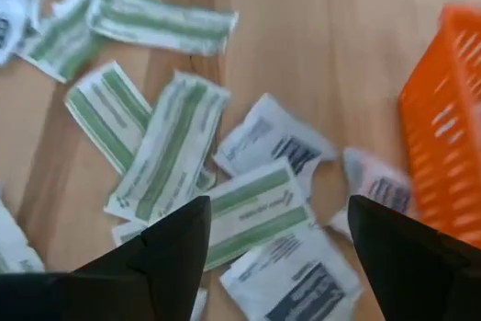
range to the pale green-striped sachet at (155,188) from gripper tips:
2.7 inches
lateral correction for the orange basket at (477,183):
right
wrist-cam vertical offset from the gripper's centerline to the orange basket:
up by 0.2 inches
